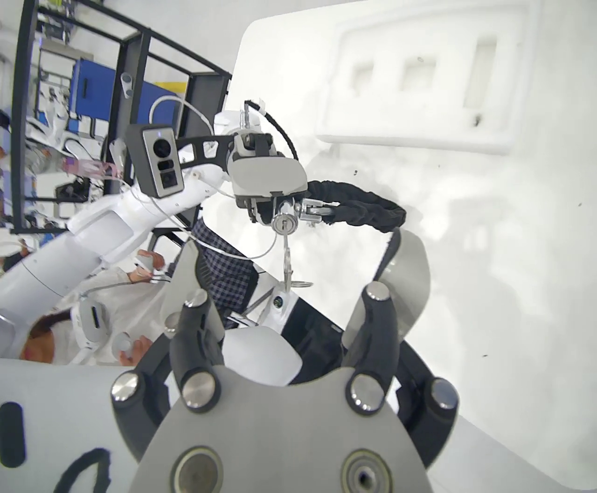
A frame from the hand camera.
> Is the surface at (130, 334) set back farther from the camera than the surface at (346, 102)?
yes
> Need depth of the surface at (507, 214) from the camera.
28.7 centimetres
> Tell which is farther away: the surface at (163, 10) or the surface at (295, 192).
the surface at (163, 10)
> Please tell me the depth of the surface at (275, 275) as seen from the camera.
54.9 centimetres
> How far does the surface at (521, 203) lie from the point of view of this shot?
27.7 centimetres
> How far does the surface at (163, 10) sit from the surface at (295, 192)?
348.3 centimetres
